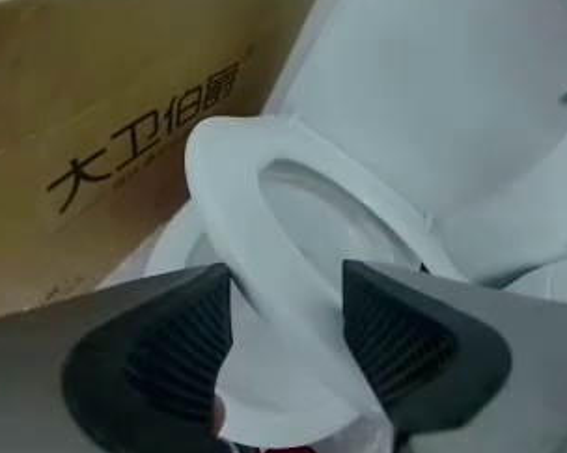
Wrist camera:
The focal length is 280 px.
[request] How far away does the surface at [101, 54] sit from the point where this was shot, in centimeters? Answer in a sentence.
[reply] In this image, the depth of the surface at [101, 54] is roughly 17.8 centimeters.
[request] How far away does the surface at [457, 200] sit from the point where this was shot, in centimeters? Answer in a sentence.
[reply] In this image, the depth of the surface at [457, 200] is roughly 42.1 centimeters.
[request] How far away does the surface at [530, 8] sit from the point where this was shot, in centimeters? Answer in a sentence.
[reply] In this image, the depth of the surface at [530, 8] is roughly 19.2 centimeters.
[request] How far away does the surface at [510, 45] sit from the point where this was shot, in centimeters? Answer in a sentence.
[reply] In this image, the depth of the surface at [510, 45] is roughly 23.4 centimeters.
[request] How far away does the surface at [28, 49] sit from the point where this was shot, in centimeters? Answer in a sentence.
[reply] In this image, the depth of the surface at [28, 49] is roughly 12.0 centimeters.
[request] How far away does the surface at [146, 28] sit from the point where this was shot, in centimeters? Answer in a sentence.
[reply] In this image, the depth of the surface at [146, 28] is roughly 19.3 centimeters.
